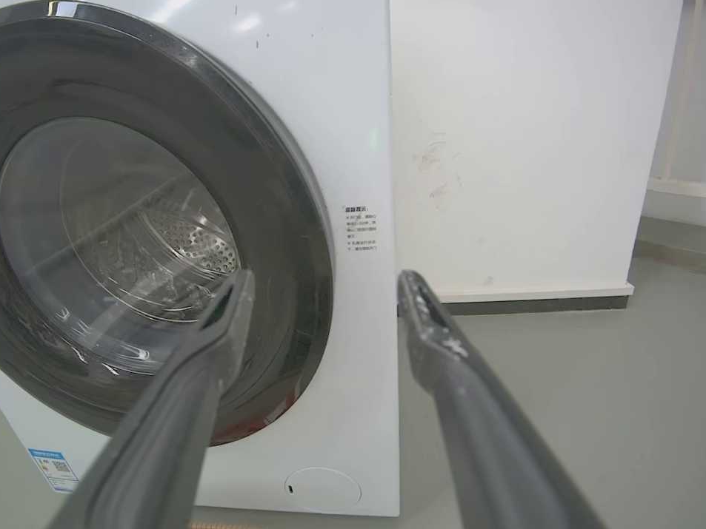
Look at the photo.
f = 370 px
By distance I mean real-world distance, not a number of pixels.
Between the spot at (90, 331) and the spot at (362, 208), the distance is 414 mm.
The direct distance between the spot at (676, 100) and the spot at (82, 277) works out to 1576 mm.
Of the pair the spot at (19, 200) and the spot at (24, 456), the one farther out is the spot at (24, 456).
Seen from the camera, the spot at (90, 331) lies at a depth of 469 mm.
